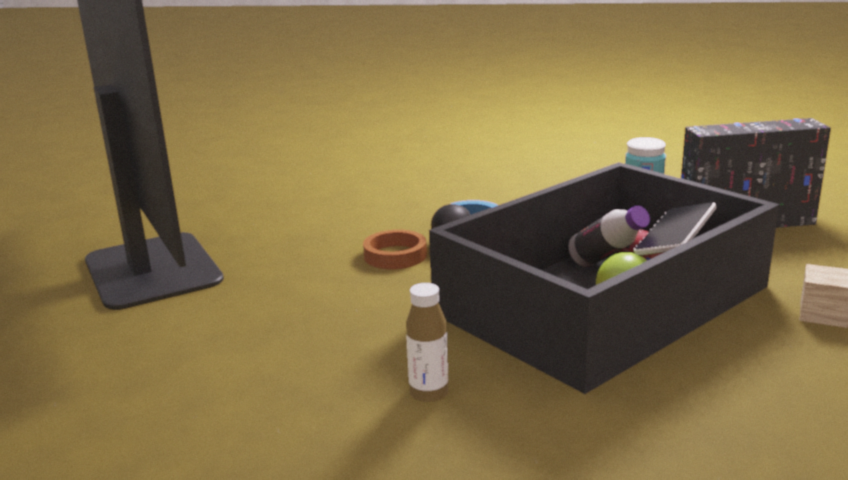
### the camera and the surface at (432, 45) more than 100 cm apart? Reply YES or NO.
YES

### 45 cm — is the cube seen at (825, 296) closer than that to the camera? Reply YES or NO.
NO

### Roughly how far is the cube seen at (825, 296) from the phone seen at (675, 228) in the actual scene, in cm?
~19.6 cm

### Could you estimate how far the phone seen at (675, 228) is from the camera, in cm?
~109.2 cm

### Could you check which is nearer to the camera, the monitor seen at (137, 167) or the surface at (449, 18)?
the monitor seen at (137, 167)

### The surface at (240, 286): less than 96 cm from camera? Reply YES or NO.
NO

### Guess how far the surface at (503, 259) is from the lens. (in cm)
~97.5 cm

